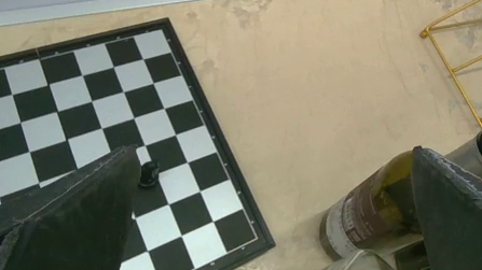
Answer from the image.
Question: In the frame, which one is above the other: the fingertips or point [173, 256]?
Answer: The fingertips.

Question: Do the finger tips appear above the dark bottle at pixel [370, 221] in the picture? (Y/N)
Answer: Y.

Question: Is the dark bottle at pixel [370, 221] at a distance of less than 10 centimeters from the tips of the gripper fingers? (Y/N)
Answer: N.

